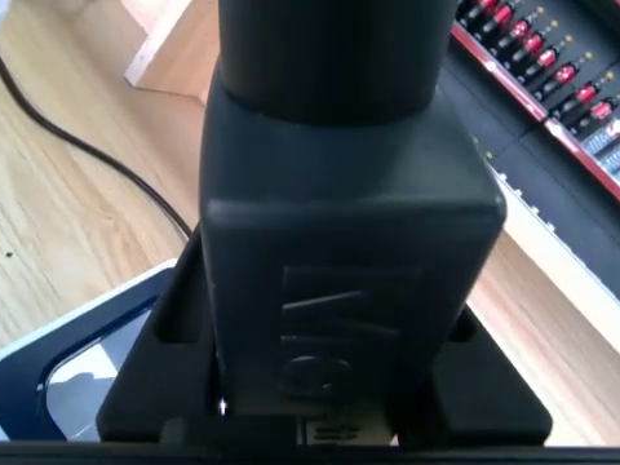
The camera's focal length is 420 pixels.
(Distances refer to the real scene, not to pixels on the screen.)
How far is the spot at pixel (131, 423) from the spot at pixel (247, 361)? around 2 centimetres
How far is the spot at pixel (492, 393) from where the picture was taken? around 7 centimetres
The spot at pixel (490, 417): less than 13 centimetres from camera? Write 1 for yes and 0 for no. 1
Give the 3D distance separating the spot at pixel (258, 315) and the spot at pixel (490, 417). around 4 centimetres
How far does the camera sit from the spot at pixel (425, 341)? around 7 centimetres
